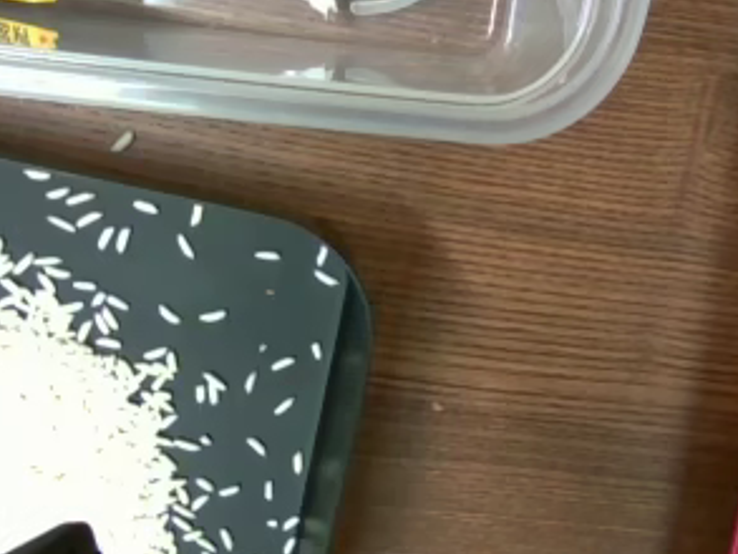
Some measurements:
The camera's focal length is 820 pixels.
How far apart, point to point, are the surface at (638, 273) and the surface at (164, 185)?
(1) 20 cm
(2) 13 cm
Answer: (2) 13 cm
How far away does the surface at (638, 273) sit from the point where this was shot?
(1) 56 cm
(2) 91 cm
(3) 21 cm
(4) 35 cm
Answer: (3) 21 cm
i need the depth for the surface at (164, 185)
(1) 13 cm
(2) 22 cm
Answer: (2) 22 cm
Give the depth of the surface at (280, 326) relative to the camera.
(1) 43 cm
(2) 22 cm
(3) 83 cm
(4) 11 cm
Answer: (2) 22 cm
